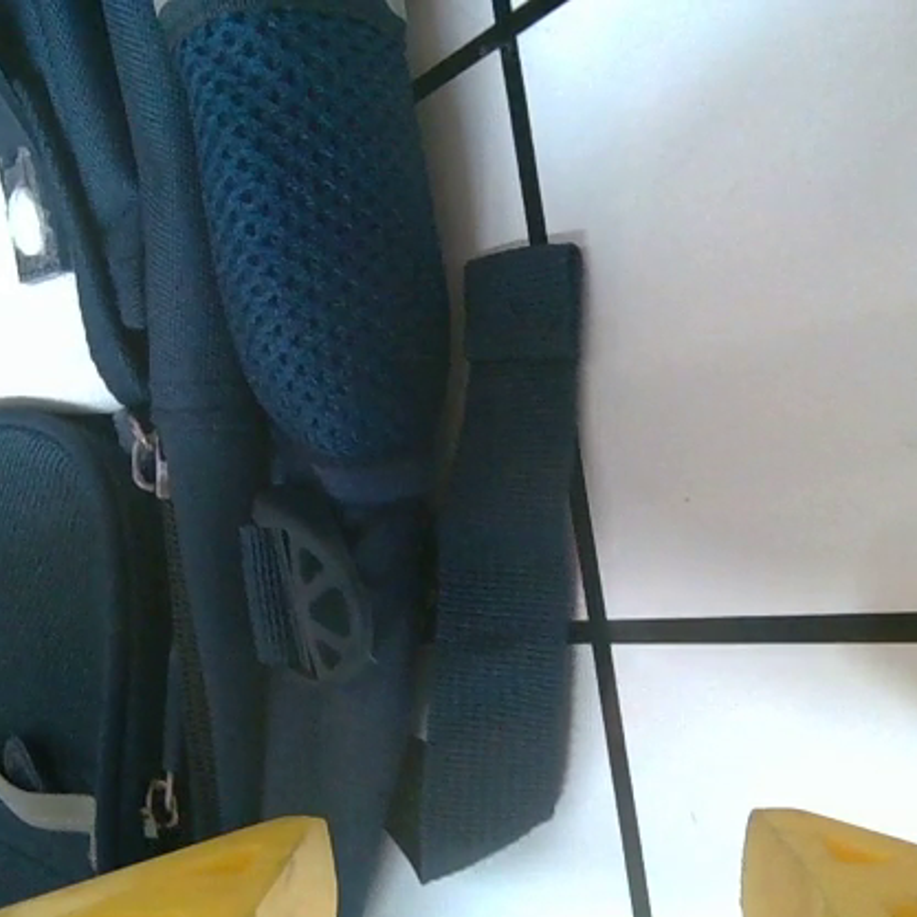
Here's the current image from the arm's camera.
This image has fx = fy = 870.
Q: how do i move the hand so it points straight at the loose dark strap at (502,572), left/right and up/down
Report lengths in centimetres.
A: 0.5 centimeters left, 0.2 centimeters up
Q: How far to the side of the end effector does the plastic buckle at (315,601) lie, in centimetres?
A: 3.6 centimeters left
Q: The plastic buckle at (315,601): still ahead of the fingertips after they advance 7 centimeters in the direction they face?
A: no
